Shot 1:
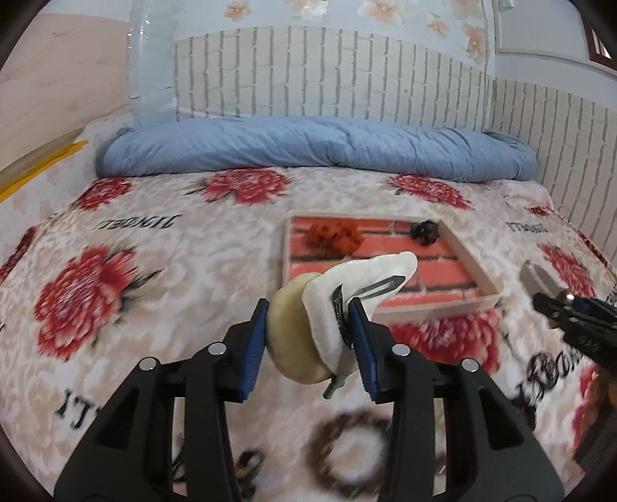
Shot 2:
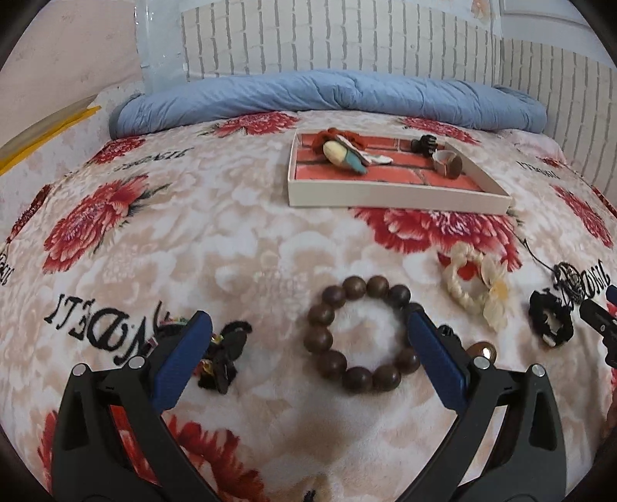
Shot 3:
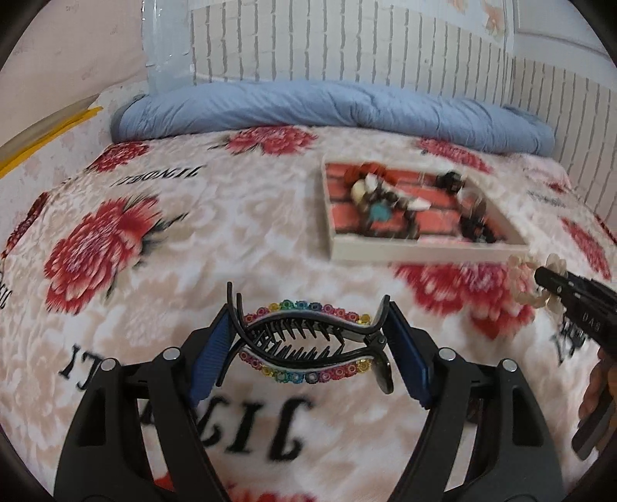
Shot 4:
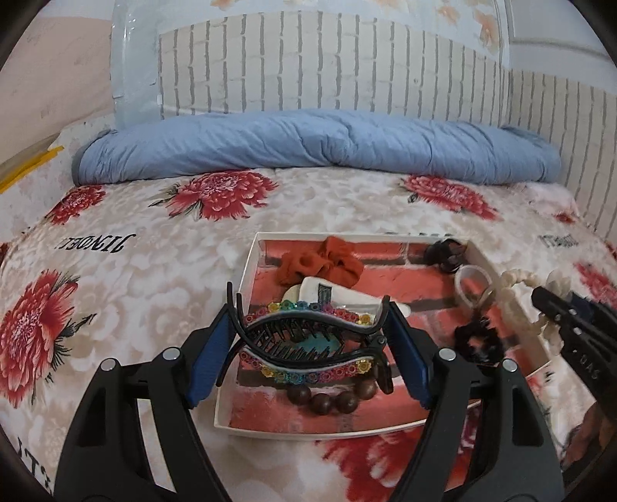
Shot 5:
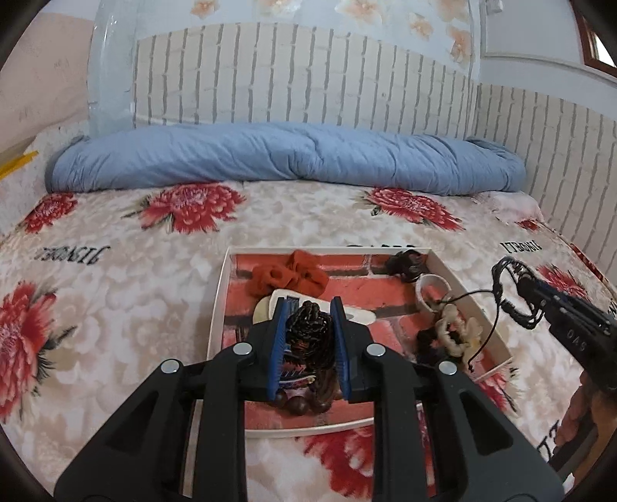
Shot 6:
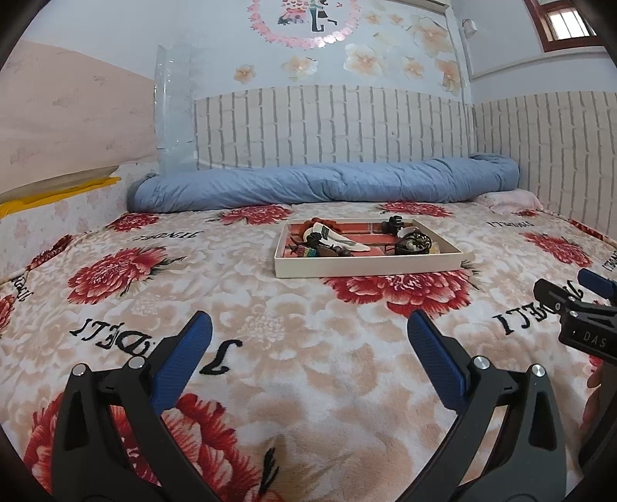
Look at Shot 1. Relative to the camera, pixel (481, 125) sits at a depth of 106.3 cm.
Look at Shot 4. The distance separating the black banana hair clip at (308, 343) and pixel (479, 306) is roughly 22.3 cm.
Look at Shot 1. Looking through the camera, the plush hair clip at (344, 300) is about 11.5 cm away.
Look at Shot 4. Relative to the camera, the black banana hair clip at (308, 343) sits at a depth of 10.0 cm.
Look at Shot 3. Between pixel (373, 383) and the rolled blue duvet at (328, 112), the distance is 75.0 cm.
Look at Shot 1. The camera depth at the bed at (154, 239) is 40.1 cm.
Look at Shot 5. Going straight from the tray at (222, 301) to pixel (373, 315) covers 17.3 cm.
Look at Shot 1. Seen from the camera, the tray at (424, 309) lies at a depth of 26.4 cm.
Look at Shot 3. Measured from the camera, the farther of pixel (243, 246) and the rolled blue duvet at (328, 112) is the rolled blue duvet at (328, 112).
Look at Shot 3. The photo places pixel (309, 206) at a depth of 34.6 cm.
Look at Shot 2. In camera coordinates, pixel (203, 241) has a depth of 23.4 cm.
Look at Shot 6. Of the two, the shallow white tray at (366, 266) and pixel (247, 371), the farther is the shallow white tray at (366, 266).
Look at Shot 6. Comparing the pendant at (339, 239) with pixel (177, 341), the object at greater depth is the pendant at (339, 239).
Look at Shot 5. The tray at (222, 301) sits 25.3 cm from the camera.
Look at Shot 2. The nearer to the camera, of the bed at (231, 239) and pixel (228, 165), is the bed at (231, 239).
